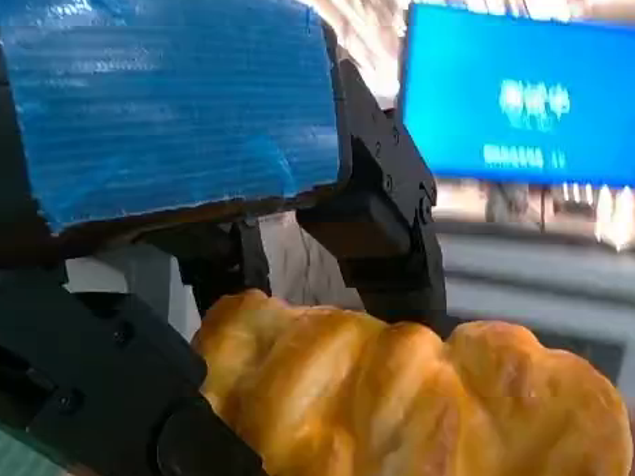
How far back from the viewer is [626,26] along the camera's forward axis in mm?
1126

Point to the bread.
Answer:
(432,450)

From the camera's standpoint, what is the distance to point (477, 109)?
1.139m

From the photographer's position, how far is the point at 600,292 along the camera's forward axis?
94.6cm

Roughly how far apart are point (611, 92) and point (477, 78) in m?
0.302

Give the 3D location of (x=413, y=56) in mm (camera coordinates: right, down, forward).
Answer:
(197, -372, 1112)

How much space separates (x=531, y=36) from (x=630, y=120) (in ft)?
0.952

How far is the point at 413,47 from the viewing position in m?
1.109

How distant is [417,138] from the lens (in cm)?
113.8

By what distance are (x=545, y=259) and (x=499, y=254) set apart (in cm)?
8.4

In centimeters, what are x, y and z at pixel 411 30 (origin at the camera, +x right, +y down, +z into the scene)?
(19.3, -42.1, 110.5)

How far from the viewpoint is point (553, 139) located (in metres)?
1.159

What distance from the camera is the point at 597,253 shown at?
1.032 m

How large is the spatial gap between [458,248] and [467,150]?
265mm

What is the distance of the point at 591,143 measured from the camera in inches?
45.78
